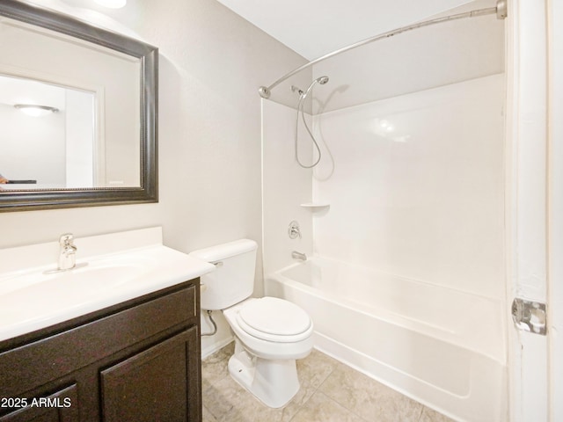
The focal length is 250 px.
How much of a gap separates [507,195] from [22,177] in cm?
160

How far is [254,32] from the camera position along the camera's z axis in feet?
6.06

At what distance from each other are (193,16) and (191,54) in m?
0.22

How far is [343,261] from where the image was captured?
238 centimetres

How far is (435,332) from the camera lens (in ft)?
4.42

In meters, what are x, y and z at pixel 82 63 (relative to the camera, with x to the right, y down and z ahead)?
(-0.90, -0.66, 1.12)

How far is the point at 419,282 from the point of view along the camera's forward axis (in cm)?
195

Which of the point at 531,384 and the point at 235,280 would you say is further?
the point at 235,280

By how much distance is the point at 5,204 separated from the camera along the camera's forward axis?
0.95 meters

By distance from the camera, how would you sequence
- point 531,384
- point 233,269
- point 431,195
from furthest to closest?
point 431,195 > point 233,269 > point 531,384

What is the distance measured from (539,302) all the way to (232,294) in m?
1.41

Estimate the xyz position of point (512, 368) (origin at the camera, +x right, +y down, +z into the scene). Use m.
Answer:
(0.47, 0.32, 0.50)

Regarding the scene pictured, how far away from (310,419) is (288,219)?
1.40 meters

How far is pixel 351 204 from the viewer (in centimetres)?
231

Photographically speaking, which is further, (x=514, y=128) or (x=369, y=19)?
(x=369, y=19)

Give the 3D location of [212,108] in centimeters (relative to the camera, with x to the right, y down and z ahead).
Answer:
(-45, -66, 161)

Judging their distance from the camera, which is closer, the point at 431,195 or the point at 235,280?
the point at 235,280

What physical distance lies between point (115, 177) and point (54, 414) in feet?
3.06

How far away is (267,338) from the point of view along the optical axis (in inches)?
49.6

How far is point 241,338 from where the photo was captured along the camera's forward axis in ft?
4.44

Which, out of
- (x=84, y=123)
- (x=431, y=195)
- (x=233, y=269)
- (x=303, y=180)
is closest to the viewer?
(x=84, y=123)

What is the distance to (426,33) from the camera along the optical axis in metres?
1.79

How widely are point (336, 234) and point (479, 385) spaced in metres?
1.43
